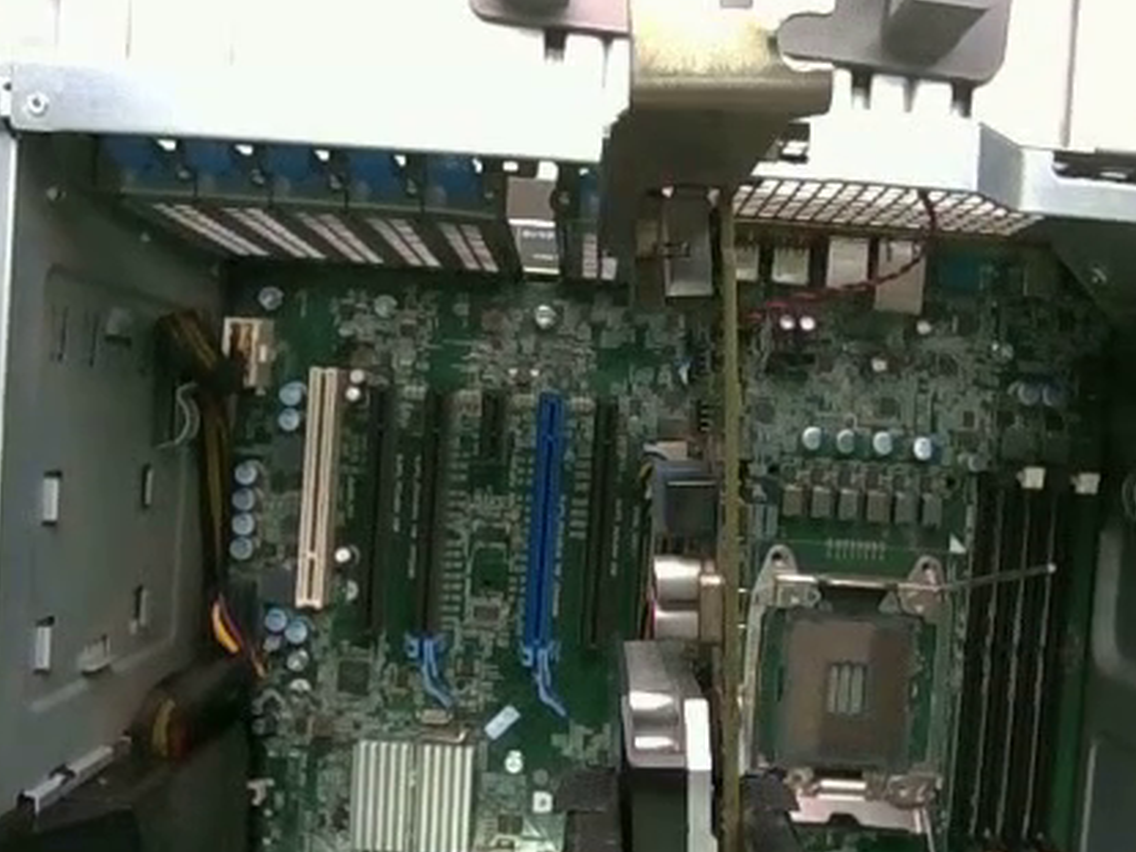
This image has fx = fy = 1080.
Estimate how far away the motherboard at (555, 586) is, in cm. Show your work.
True size ≈ 29.8 cm
Edges: (250, 594), (1058, 575)
Size in pixels = √((1058 - 250)² + (594 - 575)²) = 808 px
Depth = focal length · true size / size in pixels = 1080 · 29.8 / 808 = 39.8 cm
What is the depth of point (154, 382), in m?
0.34
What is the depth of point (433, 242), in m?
0.34
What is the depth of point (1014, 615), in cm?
40.1
